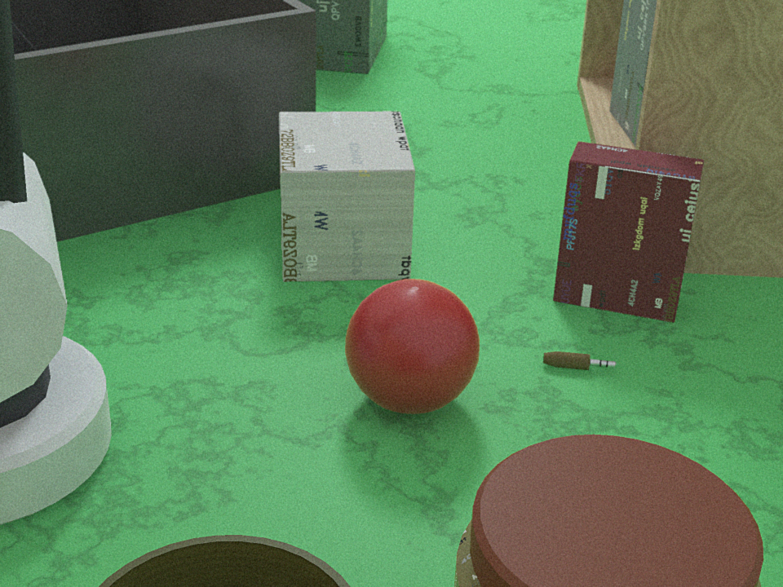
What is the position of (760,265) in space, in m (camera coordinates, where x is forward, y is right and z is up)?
(0.726, 0.224, 0.017)

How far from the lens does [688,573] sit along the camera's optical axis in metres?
0.306

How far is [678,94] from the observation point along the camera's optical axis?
0.672 metres

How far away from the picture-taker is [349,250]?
70.0 cm

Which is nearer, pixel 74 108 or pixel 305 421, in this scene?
pixel 305 421

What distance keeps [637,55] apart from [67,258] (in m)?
0.419

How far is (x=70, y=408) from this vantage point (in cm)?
53.8

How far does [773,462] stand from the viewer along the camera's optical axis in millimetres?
575

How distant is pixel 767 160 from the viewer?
690 millimetres

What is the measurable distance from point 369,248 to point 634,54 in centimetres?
28.3

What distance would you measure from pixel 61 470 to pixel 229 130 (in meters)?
0.309

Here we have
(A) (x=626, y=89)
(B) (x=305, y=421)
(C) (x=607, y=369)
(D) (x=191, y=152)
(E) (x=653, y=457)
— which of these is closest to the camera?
(E) (x=653, y=457)

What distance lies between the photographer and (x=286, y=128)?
28.41 inches

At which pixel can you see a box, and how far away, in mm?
[346, 196], 681 mm

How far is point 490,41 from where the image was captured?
108.4cm

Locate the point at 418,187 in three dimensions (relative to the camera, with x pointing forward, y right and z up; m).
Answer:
(0.823, 0.018, 0.073)

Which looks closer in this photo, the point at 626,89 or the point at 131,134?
the point at 131,134

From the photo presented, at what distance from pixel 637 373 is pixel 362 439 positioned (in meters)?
0.158
